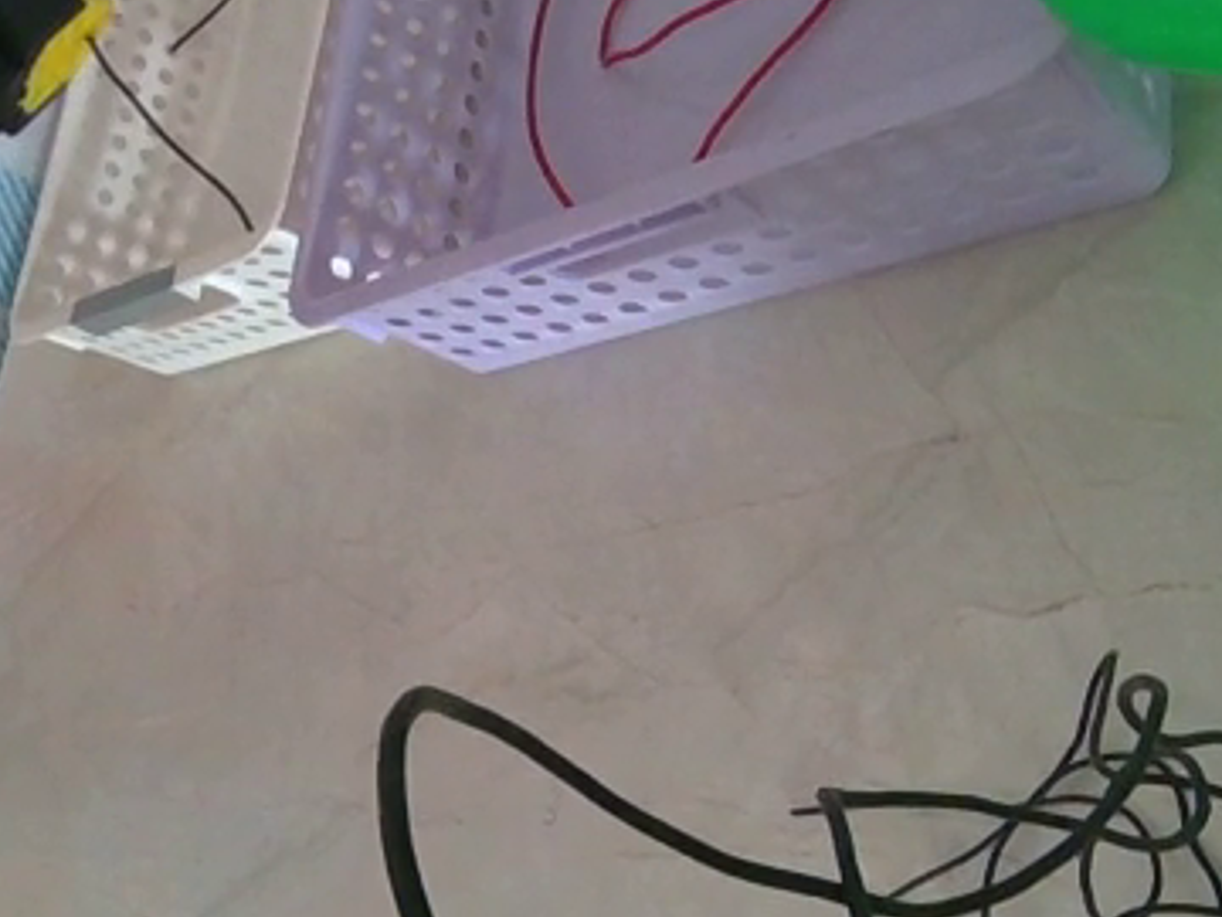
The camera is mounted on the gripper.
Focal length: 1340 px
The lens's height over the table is three hundred eleven millimetres.
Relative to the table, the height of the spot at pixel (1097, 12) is ninety-three millimetres.
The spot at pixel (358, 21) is seventy-eight millimetres above the table.
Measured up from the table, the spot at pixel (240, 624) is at zero millimetres.
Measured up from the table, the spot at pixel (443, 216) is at thirty millimetres.
